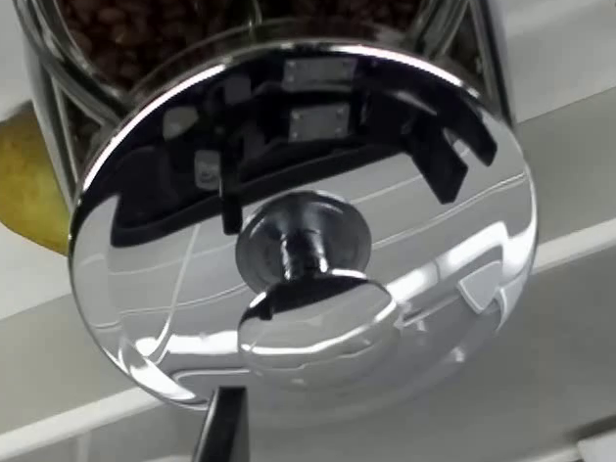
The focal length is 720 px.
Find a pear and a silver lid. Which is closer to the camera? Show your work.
Pear: pixel (18, 176), depth ≈ 33.1 cm
Silver lid: pixel (306, 222), depth ≈ 18.9 cm
Comparison: 18.9 < 33.1
Closer to the camera: silver lid
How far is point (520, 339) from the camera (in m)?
0.32
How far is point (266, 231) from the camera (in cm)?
18.9
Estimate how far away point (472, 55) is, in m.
0.21
